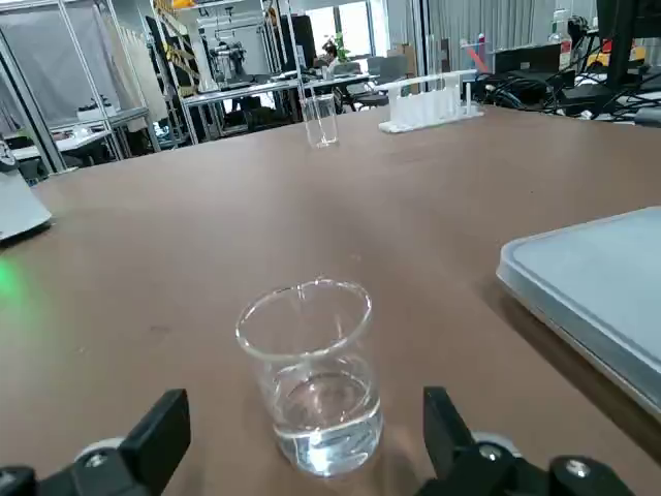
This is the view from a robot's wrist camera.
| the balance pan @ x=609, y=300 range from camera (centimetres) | 19.8 |
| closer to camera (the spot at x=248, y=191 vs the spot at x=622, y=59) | spot at x=248, y=191 |
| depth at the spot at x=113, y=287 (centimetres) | 39.1 |
